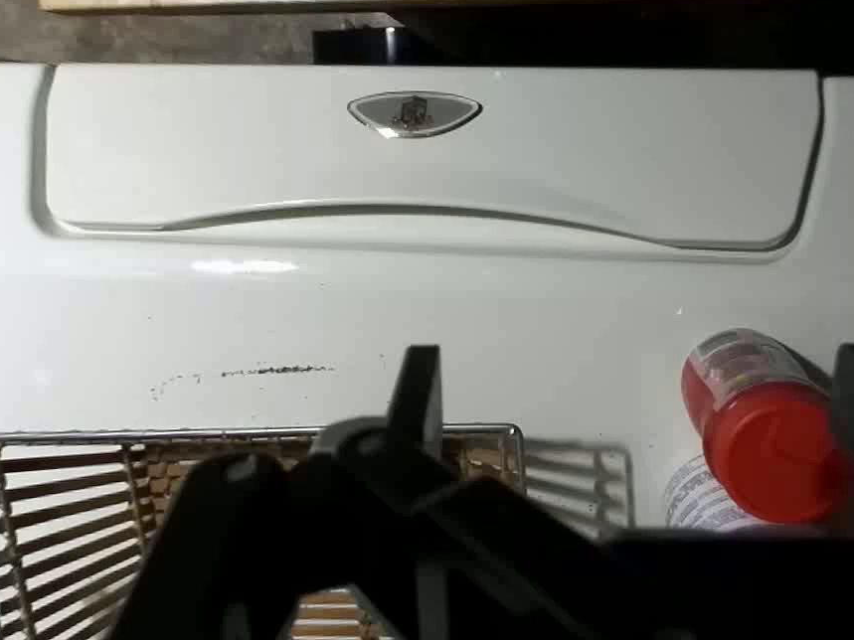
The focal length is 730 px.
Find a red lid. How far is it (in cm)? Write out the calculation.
Position in the image: (778, 462)
Edges: (748, 390), (803, 522)
Size in the image = sqrt((803 - 748)**2 + (522 - 390)**2) = 143 px
Physical size ~ 7.1 cm
Distance from the camera = focal length * physical size / size in the image = 730 * 7.1 / 143 = 36.2 cm
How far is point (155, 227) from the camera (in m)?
0.525
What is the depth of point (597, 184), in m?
0.499
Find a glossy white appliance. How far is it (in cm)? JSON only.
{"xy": [217, 229], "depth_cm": 52.2}
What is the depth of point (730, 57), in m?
1.191
